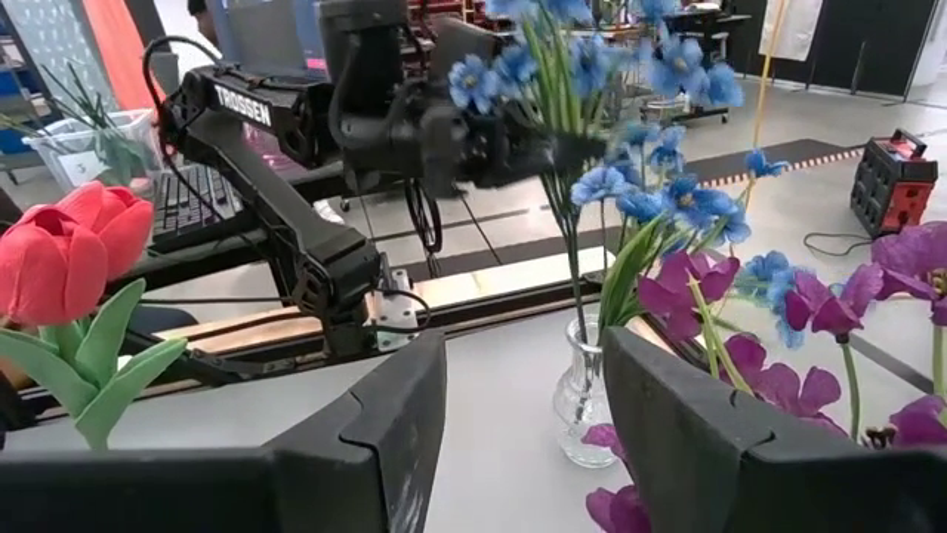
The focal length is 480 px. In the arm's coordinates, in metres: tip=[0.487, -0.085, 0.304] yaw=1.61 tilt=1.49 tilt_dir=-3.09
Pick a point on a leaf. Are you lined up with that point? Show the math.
Leaf: pixel (96, 356)
Going straight down, the gripper lands: below the image
Error right in the image ≈ -0.195 m
Error up in the image ≈ 0.093 m
Image right, in the arm's axes = (cos(yaw), sin(yaw)) = (cos(1.61), sin(1.61)) = (-0.039, 0.999)
Image up, in the arm's axes = (-sin(yaw), cos(yaw)) = (-0.999, -0.039)
Move = error right × image right + error up × image up = -0.195 × (-0.039, 0.999) + 0.093 × (-0.999, -0.039) = (-0.085, -0.198) m
New position = tip + move = (0.487, -0.085) + (-0.085, -0.198) = (0.402, -0.283) m
Length of the move = √((-0.085)² + (-0.198)²) = 0.215 m
Lined up (within 0.02 m)? 0.215 ≥ 0.02, so no
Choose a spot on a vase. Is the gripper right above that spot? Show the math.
Vase: pixel (580, 399)
Going straight down, the gripper lands: below the image
Error right in the image ≈ 0.057 m
Error up in the image ≈ 0.232 m
Image right, in the arm's axes = (cos(yaw), sin(yaw)) = (cos(1.61), sin(1.61)) = (-0.039, 0.999)
Image up, in the arm's axes = (-sin(yaw), cos(yaw)) = (-0.999, -0.039)
Move = error right × image right + error up × image up = 0.057 × (-0.039, 0.999) + 0.232 × (-0.999, -0.039) = (-0.234, 0.048) m
New position = tip + move = (0.487, -0.085) + (-0.234, 0.048) = (0.253, -0.037) m
Length of the move = √((-0.234)² + 0.048²) = 0.239 m
Lined up (within 0.02 m)? 0.239 ≥ 0.02, so no
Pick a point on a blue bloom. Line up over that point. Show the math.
Blue bloom: pixel (475, 82)
Going straight down, the gripper lands: below the image
Error right in the image ≈ -0.009 m
Error up in the image ≈ 0.225 m
Image right, in the arm's axes = (cos(yaw), sin(yaw)) = (cos(1.61), sin(1.61)) = (-0.039, 0.999)
Image up, in the arm's axes = (-sin(yaw), cos(yaw)) = (-0.999, -0.039)
Move = error right × image right + error up × image up = -0.009 × (-0.039, 0.999) + 0.225 × (-0.999, -0.039) = (-0.224, -0.018) m
New position = tip + move = (0.487, -0.085) + (-0.224, -0.018) = (0.263, -0.103) m
Length of the move = √((-0.224)² + (-0.018)²) = 0.225 m
Lined up before moving (within 0.02 m)? 0.225 ≥ 0.02, so no
